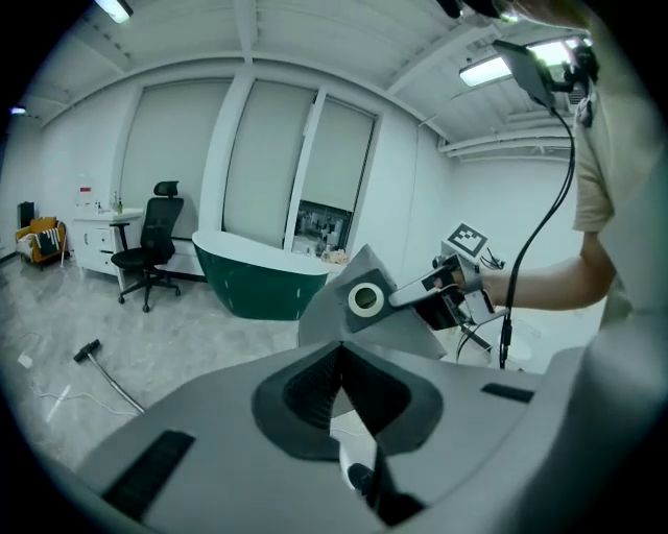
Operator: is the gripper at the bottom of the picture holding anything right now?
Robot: no, there doesn't seem to be anything held between its black fingers.
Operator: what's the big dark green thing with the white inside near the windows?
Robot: it's a freestanding bathtub.
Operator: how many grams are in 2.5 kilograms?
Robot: there are 2,500 grams in 2.5 kilograms.
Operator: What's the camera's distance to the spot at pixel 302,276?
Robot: 1.26 m
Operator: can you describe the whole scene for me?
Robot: it's a fisheye view of a bright white room with a grey floor and tall windows with the blinds mostly down. there's furniture along the far wall, including a black office chair, a white cabinet and a green tub. on the right, a person's arm is reaching out to a handheld gripper device with a black and white marker by it.
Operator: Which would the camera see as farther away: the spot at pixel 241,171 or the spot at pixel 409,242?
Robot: the spot at pixel 409,242
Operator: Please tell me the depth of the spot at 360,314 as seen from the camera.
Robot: 0.26 m
